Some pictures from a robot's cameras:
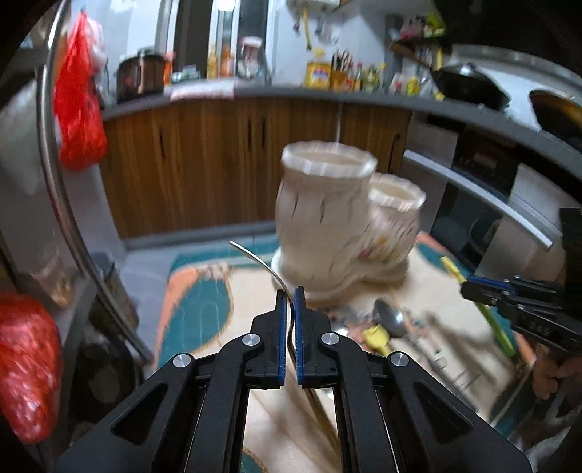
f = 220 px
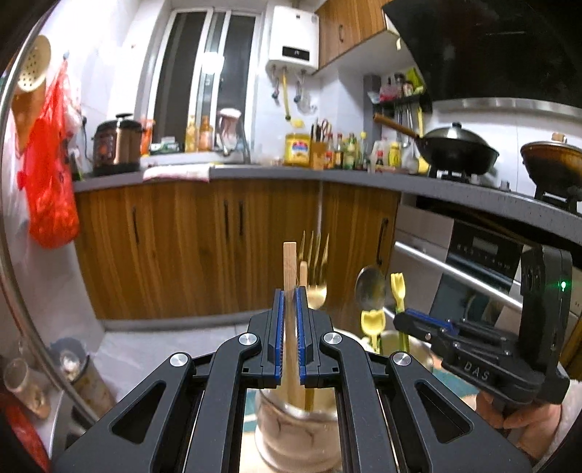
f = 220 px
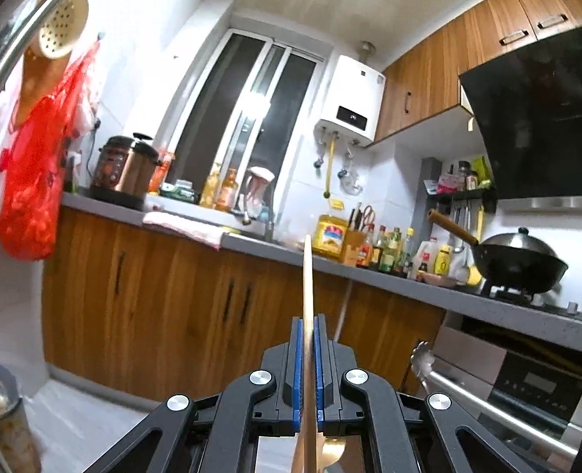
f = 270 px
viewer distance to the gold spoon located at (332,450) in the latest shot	4.4 inches
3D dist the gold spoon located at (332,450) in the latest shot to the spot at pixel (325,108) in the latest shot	60.3 inches
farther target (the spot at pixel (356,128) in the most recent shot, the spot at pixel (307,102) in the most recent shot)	the spot at pixel (307,102) in the most recent shot
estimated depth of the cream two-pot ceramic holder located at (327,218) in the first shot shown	7.0 inches
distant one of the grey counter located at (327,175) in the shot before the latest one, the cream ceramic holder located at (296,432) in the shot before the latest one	the grey counter
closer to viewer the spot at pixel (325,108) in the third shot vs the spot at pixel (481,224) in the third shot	the spot at pixel (481,224) in the third shot
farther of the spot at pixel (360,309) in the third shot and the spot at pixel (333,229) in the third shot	the spot at pixel (333,229) in the third shot
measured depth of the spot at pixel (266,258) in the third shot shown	35.9 inches
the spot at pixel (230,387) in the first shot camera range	2.1 inches
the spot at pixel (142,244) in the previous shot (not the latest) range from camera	31.4 inches
